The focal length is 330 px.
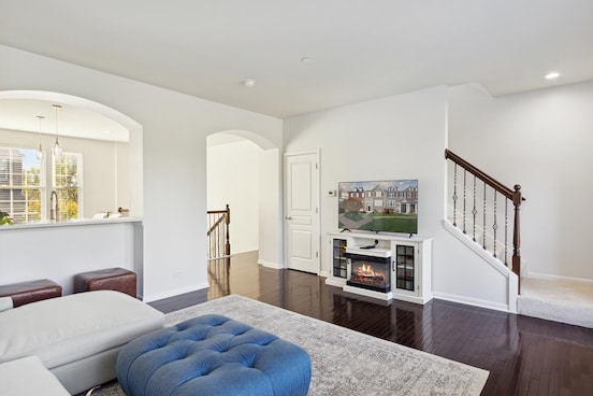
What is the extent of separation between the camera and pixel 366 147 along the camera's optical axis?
5263mm

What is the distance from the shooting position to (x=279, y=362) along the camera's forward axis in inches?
75.9

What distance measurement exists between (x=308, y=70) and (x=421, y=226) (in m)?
2.63

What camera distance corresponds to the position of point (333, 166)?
570 cm

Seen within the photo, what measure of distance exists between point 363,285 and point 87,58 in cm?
438

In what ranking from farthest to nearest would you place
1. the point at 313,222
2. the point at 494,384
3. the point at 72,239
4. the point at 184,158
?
1. the point at 313,222
2. the point at 184,158
3. the point at 72,239
4. the point at 494,384

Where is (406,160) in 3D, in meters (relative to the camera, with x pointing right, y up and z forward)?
(1.62, 0.54, 4.84)

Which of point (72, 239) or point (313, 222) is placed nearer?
point (72, 239)

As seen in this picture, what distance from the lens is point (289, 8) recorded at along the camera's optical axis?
2599 millimetres

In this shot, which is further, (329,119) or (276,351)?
(329,119)

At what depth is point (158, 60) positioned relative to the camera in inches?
145

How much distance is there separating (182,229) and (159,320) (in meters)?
2.33

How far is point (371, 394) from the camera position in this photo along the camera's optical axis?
2.34m

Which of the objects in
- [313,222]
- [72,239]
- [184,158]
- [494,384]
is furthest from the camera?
[313,222]

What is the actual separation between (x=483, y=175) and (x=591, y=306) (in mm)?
1754

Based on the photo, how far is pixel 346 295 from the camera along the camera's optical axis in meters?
4.74

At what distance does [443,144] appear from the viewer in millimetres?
4484

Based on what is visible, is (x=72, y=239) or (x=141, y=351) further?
(x=72, y=239)

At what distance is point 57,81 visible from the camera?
3.71 m

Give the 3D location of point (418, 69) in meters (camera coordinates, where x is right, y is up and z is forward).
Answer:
(1.43, 1.51, 3.85)

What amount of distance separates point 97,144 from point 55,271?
5983 millimetres

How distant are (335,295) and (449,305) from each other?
1.49m

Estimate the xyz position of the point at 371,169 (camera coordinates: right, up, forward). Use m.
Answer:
(1.19, 0.45, 5.22)
